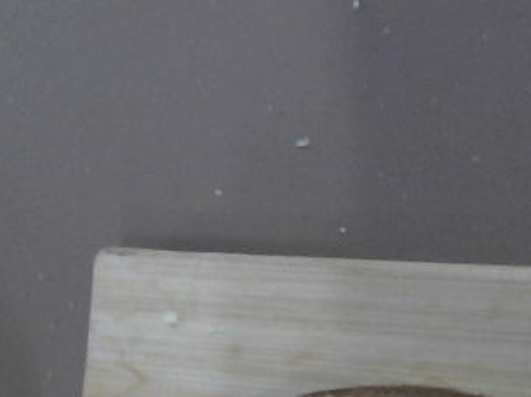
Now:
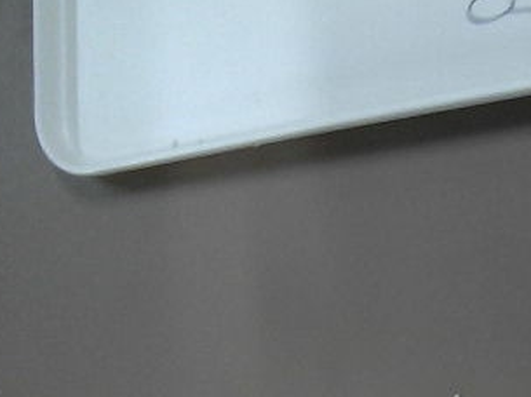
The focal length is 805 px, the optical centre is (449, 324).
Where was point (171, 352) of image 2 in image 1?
out of view
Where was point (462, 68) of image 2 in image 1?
out of view
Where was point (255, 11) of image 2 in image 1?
out of view
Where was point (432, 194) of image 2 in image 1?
out of view
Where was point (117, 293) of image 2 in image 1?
out of view
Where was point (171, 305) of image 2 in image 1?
out of view
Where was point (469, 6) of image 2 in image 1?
out of view
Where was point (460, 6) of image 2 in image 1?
out of view
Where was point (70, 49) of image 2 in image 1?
out of view
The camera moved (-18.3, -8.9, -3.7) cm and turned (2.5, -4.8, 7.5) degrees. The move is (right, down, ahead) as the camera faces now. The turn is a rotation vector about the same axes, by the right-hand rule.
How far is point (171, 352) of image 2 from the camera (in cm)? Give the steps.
Match in image 1: out of view, so can't triangulate
Depth ≈ 37.2 cm
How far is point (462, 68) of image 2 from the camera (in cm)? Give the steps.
Match in image 1: out of view, so can't triangulate
Depth ≈ 32.7 cm
